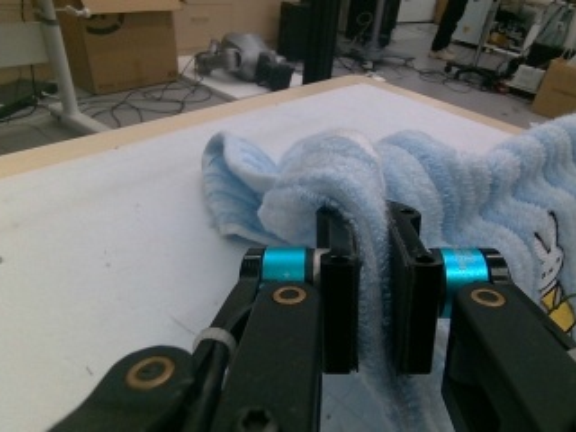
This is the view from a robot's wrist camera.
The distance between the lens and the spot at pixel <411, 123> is 48.1 cm.
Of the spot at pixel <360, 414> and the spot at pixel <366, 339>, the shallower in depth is the spot at pixel <366, 339>.
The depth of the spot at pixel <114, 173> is 32.4 cm.
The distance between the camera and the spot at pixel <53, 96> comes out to 205.4 cm.
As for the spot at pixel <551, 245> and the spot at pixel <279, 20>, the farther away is the spot at pixel <279, 20>.
